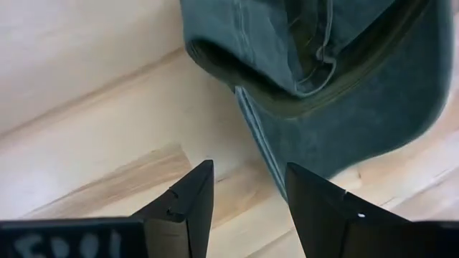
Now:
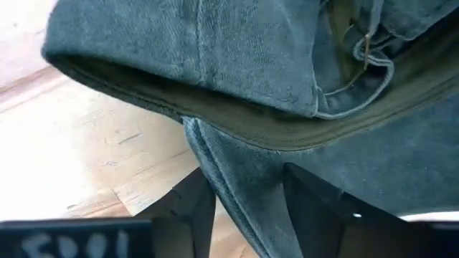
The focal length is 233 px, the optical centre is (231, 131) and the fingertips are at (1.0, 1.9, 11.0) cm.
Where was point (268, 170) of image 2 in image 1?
[275, 129]
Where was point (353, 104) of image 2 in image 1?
[314, 88]
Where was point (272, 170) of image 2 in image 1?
[275, 128]
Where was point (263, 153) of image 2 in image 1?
[272, 117]
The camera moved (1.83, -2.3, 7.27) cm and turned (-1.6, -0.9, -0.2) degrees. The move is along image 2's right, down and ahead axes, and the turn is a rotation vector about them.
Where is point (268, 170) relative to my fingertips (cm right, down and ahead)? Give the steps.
Match in image 1: (275, 129)
Lens distortion: small
Corrected for the turn = (275, 129) rotated by (1.6, 0.9, 0.2) degrees = (279, 123)
Disparity in y = 123 - 170 = -47 px
Pixels from centre = 123 - 131 = -8 px
Depth = (focal length * move down - pixels from centre * move ahead) / disparity = (233 * (-2.3) - (-8) * 7.27) / (-47) = (-535.9 - (-58.16)) / (-47) = -477.74 / (-47) = 10.2 cm
Right of the camera = (x - centre x) * depth / focal length = (268 - 231) * 10.2 / 233 = 1.6 cm
Down from the camera = (y - centre y) * depth / focal length = (170 - 131) * 10.2 / 233 = 1.7 cm
Offset = (right, down, depth) - fingertips = (1.6, 1.7, 10.2) - (1.0, 1.9, 11.0) = (0.6, -0.2, -0.8) cm
Is that point where the fingertips would close? yes
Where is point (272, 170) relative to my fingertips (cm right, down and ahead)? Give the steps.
Match in image 1: (275, 128)
Lens distortion: small
Corrected for the turn = (275, 128) rotated by (1.6, 0.9, 0.2) degrees = (279, 122)
Disparity in y = 122 - 170 = -48 px
Pixels from centre = 122 - 131 = -9 px
Depth = (focal length * move down - pixels from centre * move ahead) / disparity = (233 * (-2.3) - (-9) * 7.27) / (-48) = (-535.9 - (-65.43)) / (-48) = -470.47 / (-48) = 9.8 cm
Right of the camera = (x - centre x) * depth / focal length = (272 - 231) * 9.8 / 233 = 1.7 cm
Down from the camera = (y - centre y) * depth / focal length = (170 - 131) * 9.8 / 233 = 1.6 cm
Offset = (right, down, depth) - fingertips = (1.7, 1.6, 9.8) - (1.0, 1.9, 11.0) = (0.7, -0.3, -1.2) cm
Is that point where the fingertips would close? yes
